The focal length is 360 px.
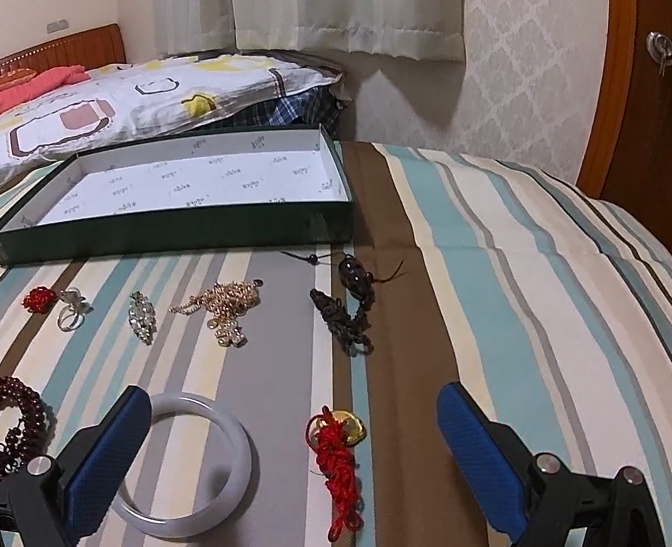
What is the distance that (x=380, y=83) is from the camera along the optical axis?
90.9cm

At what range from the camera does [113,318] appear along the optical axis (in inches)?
7.45

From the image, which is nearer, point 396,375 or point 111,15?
point 396,375

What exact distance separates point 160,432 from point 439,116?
93.4 cm

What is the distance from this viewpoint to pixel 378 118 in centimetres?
97.9

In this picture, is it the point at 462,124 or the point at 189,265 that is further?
the point at 462,124

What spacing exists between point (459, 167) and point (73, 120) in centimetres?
78.8

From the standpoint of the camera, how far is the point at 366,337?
19.1 cm

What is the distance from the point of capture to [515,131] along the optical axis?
28.65 inches

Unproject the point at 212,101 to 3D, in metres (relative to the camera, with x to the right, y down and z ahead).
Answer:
(-0.282, -0.419, 0.744)

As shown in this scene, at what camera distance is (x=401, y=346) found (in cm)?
19.1

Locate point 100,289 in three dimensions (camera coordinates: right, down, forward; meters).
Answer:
(-0.164, 0.009, 0.210)

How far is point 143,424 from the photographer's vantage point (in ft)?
0.305

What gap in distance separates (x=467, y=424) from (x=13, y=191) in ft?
1.995

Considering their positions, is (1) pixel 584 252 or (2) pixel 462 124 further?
(2) pixel 462 124

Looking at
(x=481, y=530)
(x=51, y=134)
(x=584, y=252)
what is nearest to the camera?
(x=481, y=530)

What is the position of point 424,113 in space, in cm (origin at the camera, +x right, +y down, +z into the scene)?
(24.8, -42.9, 87.4)

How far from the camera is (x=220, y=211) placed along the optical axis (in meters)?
0.232

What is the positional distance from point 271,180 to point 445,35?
656 millimetres

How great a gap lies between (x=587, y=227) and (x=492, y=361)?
0.281m

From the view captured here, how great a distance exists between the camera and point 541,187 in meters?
0.407

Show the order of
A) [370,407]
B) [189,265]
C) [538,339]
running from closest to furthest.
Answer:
[370,407] → [538,339] → [189,265]

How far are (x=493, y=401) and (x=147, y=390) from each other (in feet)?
0.585
